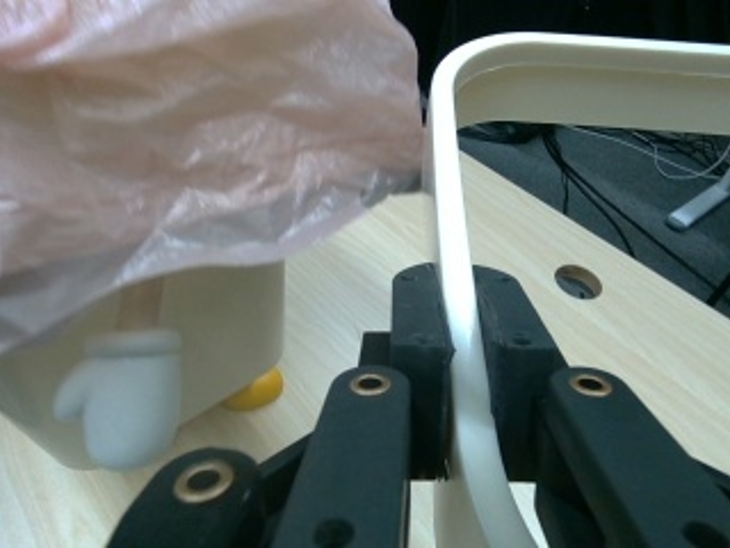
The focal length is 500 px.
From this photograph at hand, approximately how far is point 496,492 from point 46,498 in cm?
35.8

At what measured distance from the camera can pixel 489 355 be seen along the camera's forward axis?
0.258 feet

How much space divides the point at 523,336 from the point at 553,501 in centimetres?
2.3

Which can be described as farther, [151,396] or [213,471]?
[151,396]

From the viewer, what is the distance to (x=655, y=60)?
15.3 centimetres

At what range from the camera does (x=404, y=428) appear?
0.201ft

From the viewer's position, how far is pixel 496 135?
1.92 metres

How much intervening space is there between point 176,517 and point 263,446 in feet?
1.08

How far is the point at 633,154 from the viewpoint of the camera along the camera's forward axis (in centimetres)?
192.7

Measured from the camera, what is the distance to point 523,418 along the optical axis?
7.4cm

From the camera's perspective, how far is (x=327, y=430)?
0.06m

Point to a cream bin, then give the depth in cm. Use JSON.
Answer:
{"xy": [215, 313], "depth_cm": 25.1}

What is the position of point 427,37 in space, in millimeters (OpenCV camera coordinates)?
(227, -846, 1754)

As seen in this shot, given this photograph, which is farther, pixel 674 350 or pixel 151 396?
pixel 674 350

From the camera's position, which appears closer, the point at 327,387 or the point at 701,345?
the point at 327,387

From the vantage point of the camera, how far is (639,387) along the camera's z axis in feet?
1.34

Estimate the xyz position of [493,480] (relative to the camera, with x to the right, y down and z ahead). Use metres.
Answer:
(0.019, 0.030, 0.070)
